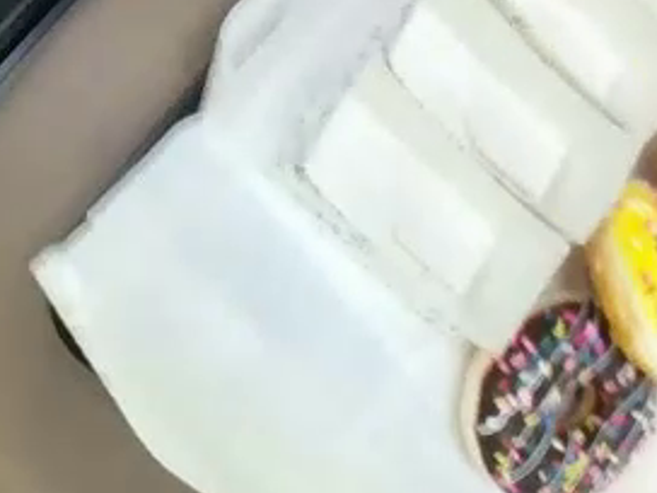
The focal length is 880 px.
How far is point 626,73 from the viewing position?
12.22 inches

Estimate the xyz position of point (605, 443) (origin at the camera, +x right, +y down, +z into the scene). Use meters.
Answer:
(0.109, 0.073, 0.326)

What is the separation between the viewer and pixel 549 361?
315mm

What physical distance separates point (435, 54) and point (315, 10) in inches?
1.71

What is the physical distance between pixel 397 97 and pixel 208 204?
0.07 metres

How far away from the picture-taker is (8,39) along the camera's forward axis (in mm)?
321

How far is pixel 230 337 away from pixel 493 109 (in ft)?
0.39

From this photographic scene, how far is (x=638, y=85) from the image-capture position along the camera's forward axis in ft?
1.02

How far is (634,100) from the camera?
0.31m

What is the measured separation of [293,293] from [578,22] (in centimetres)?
14.2

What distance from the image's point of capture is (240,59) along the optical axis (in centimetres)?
29.0

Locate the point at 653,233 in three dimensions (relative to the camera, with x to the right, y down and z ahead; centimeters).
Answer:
(12.1, -0.7, 31.5)

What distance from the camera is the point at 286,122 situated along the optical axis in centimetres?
28.7

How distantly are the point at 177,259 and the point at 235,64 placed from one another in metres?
0.07

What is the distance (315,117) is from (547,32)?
0.09 meters

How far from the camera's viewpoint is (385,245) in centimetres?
29.4

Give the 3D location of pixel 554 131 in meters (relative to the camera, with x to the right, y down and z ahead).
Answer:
(0.080, -0.041, 0.302)

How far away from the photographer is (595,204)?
30.4cm
